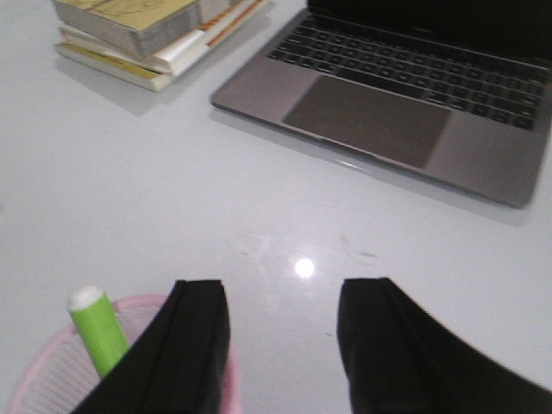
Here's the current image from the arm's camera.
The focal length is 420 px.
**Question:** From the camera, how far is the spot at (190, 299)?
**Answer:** 10.1 centimetres or so.

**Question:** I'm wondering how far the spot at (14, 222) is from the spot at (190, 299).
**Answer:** Estimated: 31.3 centimetres.

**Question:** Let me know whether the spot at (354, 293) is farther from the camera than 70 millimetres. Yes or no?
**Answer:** Yes.

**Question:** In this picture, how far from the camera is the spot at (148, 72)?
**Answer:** Depth: 44.8 centimetres.

